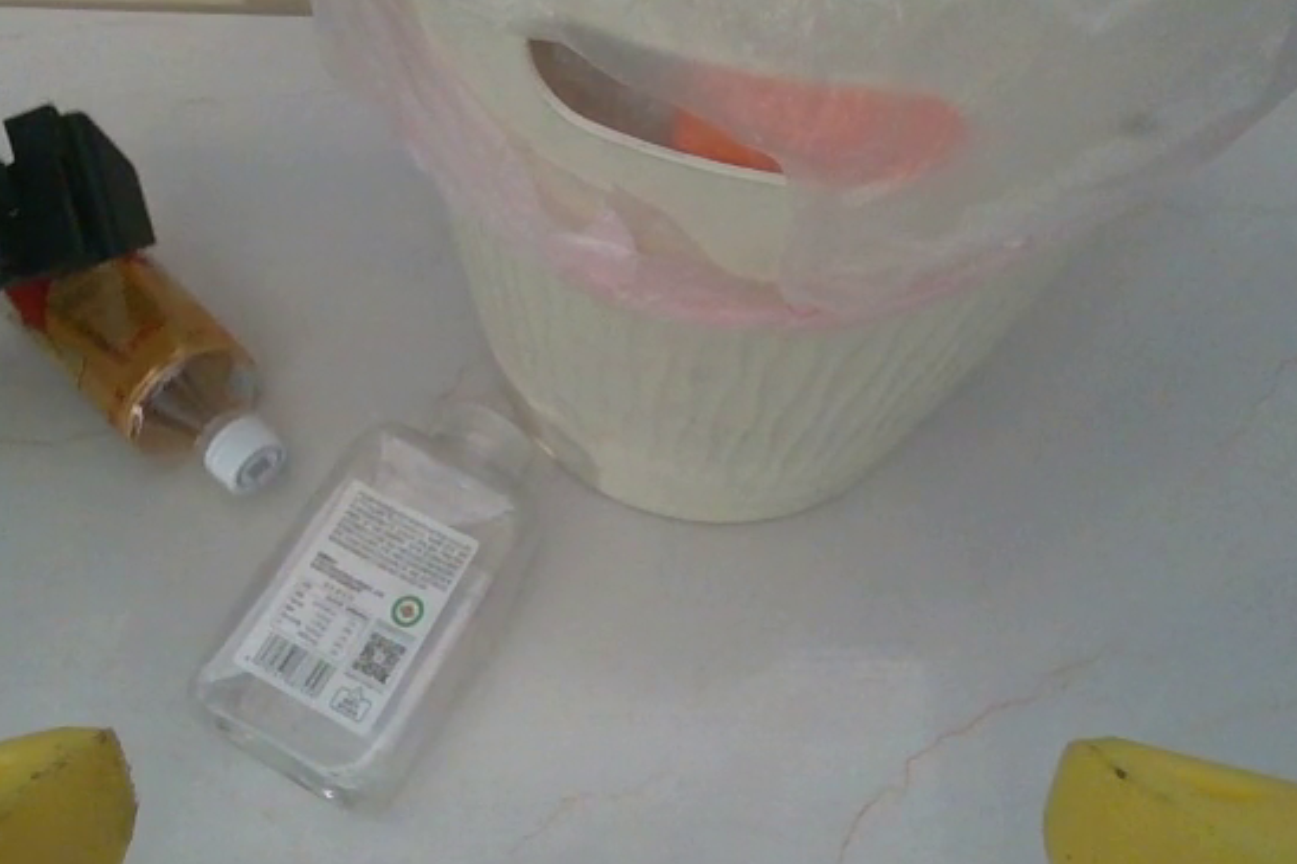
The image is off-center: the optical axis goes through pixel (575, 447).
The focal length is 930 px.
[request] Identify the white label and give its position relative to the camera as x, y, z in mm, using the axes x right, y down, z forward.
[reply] (-90, 72, 350)
